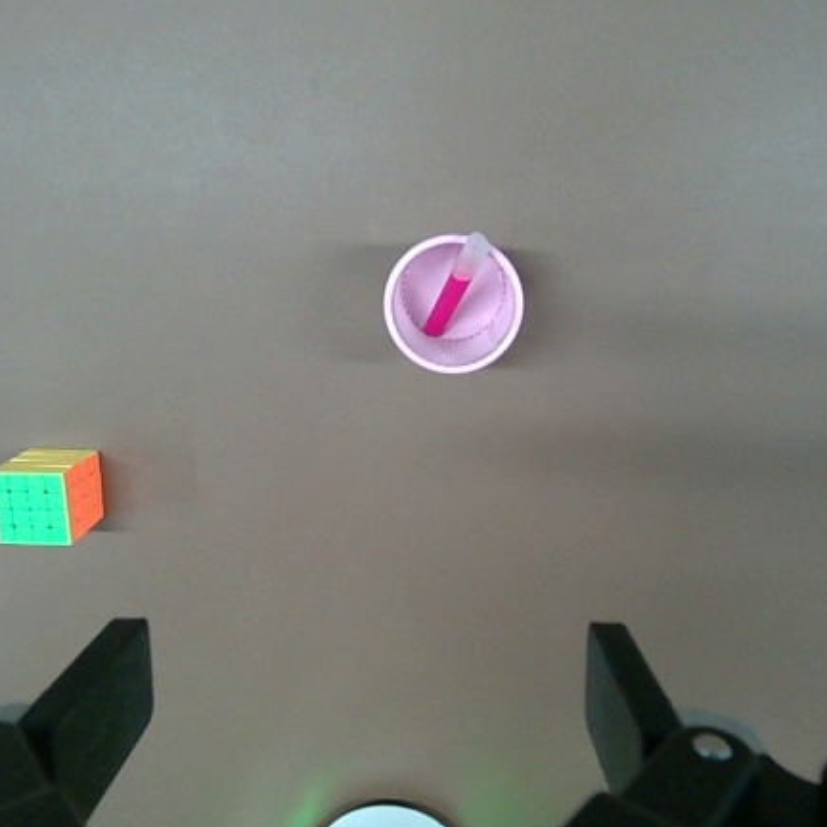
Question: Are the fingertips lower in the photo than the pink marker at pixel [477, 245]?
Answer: Yes.

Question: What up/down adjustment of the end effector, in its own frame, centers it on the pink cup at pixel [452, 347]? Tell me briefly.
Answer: You'd move 0.059 meters up.

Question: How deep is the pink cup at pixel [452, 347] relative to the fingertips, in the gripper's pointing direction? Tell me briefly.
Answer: Estimated 0.391 meters.

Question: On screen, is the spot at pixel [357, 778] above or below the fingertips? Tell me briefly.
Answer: In the 2D image, the spot at pixel [357, 778] is below the fingertips.

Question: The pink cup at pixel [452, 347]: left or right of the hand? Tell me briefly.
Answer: Right, I think.

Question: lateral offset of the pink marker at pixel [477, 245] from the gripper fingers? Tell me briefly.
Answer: That's 0.047 meters right.

